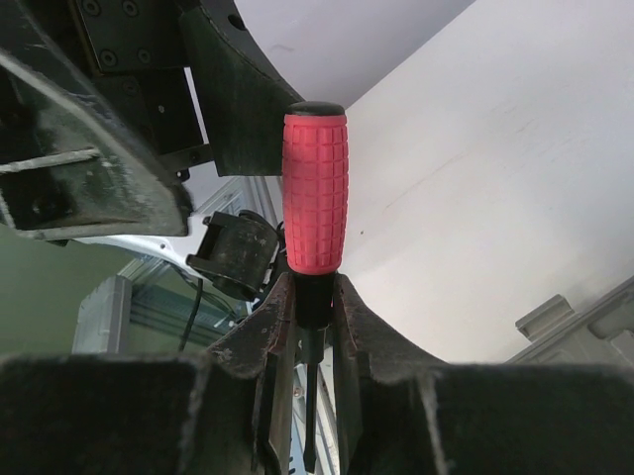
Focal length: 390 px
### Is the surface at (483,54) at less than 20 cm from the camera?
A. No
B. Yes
A. No

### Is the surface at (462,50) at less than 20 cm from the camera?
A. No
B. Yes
A. No

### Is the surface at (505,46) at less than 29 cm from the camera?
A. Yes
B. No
B. No

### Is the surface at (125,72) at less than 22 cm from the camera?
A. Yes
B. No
A. Yes

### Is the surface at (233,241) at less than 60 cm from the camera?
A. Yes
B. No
A. Yes

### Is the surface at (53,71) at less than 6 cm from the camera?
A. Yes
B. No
B. No

